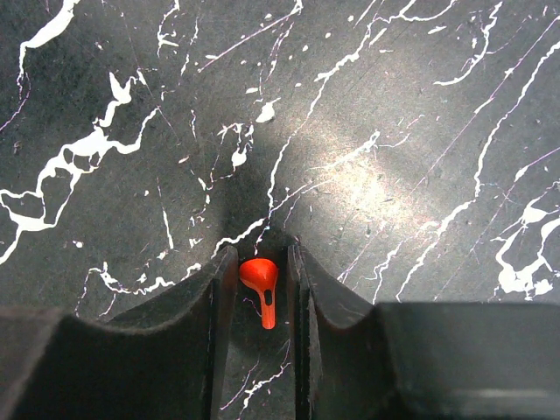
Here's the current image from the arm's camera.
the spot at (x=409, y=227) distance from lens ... 15.1 cm
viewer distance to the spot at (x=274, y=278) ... 14.9 cm
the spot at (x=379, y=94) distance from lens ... 14.4 cm
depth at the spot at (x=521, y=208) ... 15.0 cm
